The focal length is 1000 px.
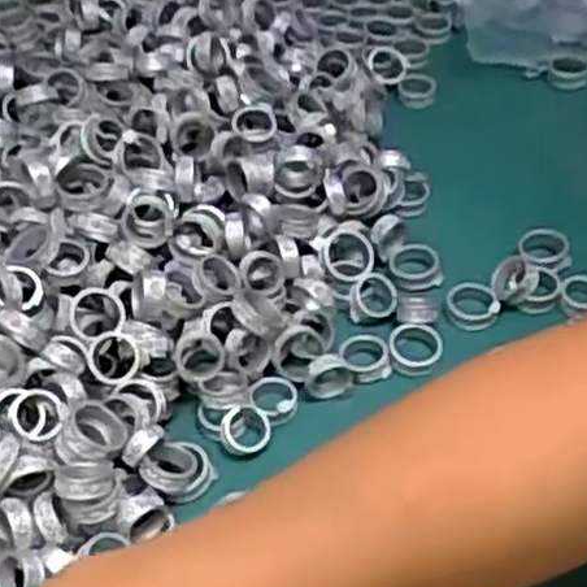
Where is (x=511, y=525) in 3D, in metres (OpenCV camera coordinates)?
(0.058, 0.062, 0.260)

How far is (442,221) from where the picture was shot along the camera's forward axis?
54.9 cm

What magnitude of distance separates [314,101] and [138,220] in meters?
0.146

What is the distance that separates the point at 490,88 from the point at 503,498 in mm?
444

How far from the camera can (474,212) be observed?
1.832 feet

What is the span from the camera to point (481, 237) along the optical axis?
0.549 metres

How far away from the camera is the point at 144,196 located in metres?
0.493

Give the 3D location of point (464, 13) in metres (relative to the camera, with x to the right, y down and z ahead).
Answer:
(0.117, -0.190, 0.698)

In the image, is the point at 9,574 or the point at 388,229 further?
the point at 388,229

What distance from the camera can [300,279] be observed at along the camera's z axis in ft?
1.662

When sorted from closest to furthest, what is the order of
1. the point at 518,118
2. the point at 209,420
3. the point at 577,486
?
the point at 577,486 < the point at 209,420 < the point at 518,118

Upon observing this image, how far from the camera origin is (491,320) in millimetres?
504

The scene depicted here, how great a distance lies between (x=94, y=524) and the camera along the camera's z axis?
1.345 ft

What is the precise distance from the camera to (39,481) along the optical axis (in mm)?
421

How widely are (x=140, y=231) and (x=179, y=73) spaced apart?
0.496 feet

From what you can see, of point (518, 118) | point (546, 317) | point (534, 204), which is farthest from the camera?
point (518, 118)

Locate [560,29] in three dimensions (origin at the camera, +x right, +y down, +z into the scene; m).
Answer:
(0.179, -0.175, 0.680)

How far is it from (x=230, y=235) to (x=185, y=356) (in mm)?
64

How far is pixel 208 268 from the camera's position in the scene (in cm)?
48.9

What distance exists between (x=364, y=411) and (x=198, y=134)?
0.179 meters

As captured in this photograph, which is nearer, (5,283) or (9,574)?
(9,574)

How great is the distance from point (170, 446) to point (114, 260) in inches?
4.01
